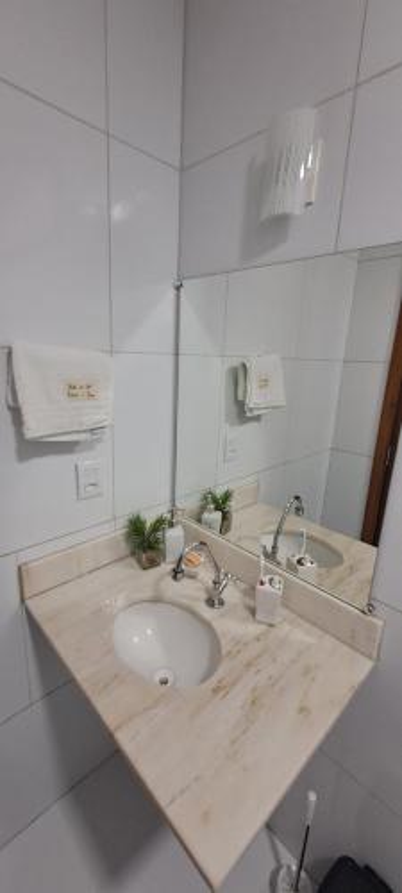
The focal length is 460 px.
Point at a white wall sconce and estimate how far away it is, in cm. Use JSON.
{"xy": [292, 165], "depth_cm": 101.1}
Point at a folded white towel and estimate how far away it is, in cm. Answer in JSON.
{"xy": [61, 392], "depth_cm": 117.0}
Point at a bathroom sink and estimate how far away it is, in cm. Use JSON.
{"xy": [167, 643], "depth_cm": 130.5}
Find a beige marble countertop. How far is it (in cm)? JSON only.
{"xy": [208, 722], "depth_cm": 94.9}
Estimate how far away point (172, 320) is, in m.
1.456
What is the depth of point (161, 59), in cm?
125.3
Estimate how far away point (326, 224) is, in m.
1.044
